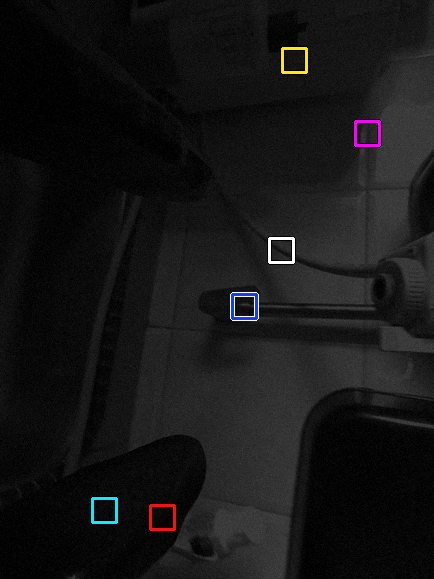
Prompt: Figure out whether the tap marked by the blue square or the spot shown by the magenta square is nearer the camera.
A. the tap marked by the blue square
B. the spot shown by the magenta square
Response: A

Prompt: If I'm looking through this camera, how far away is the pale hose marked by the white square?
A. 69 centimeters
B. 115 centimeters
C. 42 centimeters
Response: C

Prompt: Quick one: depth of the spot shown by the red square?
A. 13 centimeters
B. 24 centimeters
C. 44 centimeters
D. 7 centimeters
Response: D

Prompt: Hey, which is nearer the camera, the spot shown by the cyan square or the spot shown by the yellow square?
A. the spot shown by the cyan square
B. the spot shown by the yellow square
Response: A

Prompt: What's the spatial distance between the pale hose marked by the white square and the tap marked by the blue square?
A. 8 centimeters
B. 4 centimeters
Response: A

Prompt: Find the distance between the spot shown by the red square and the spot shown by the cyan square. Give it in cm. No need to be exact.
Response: 1 centimeter

